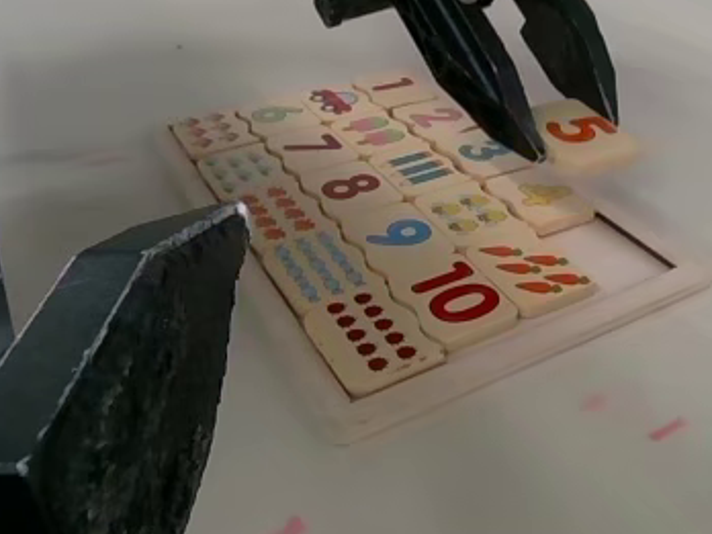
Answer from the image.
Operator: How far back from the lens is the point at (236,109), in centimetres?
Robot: 35.6 centimetres
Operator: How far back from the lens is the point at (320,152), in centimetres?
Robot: 31.7 centimetres
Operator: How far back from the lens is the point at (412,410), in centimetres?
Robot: 20.6 centimetres
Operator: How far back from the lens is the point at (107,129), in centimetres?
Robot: 35.5 centimetres
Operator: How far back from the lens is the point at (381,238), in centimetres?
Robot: 26.4 centimetres
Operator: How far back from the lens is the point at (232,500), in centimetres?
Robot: 19.0 centimetres
